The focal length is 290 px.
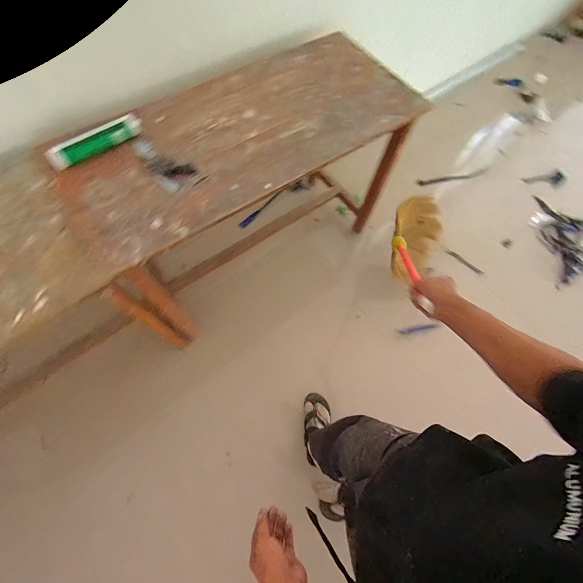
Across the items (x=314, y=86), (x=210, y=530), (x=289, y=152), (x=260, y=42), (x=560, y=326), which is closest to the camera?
(x=289, y=152)

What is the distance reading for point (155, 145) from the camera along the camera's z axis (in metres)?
0.78

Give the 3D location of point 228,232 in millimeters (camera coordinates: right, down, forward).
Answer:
(-331, -310, 1517)

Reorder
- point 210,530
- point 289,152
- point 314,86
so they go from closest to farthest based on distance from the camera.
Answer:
point 289,152, point 314,86, point 210,530

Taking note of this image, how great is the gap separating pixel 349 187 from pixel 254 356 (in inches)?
39.15

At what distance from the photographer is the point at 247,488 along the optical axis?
4.545 feet

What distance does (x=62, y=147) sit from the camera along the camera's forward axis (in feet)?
2.35

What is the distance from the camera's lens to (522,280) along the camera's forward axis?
1628mm

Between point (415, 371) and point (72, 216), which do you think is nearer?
point (72, 216)

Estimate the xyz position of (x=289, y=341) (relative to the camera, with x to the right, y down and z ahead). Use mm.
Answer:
(-10, 273, 1583)

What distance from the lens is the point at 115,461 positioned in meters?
1.18

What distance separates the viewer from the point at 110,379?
124.2 cm

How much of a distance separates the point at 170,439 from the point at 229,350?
47.3cm

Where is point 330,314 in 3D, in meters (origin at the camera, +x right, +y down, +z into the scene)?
(0.201, 0.118, 1.506)

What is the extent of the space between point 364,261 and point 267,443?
43.50 inches

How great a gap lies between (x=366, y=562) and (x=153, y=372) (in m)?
1.15

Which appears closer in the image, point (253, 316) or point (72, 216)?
point (72, 216)

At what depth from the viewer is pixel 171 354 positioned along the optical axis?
4.535 feet

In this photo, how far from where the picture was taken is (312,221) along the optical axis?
5.108 feet

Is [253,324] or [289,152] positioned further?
[253,324]

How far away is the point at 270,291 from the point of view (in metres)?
1.58

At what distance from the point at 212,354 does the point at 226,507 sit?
0.69 m

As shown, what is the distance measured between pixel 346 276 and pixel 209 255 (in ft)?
2.44
